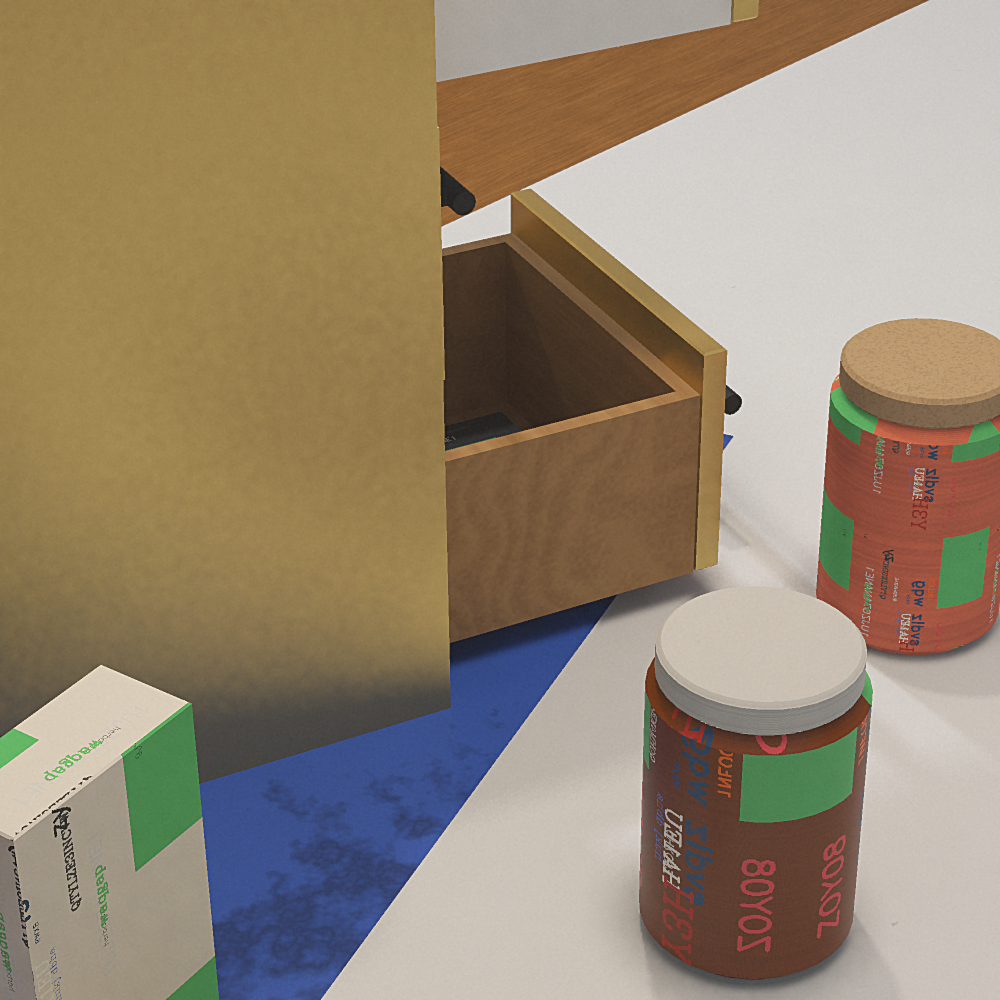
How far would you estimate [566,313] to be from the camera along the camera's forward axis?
1.205m

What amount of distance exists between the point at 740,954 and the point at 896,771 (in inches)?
6.14

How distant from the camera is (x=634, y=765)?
3.505 ft

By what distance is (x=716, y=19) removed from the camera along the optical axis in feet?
3.355

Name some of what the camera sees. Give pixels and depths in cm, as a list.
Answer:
- jar (914,486): 108.2 cm

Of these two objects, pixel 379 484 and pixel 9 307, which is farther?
pixel 379 484

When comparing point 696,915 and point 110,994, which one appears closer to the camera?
point 110,994

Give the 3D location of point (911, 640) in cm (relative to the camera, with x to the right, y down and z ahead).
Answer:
(18.6, 6.4, 112.4)

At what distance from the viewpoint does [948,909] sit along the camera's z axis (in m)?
0.988

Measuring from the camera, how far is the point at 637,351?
115.1 centimetres

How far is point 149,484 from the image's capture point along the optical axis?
97.5 cm

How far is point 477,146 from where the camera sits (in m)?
3.337

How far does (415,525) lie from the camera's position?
1045 millimetres

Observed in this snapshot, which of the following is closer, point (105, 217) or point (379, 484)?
point (105, 217)

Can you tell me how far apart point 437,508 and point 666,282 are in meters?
0.448

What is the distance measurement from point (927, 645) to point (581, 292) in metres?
0.240

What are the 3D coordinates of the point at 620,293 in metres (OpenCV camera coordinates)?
(0.057, -0.097, 1.164)

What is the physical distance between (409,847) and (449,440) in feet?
0.837
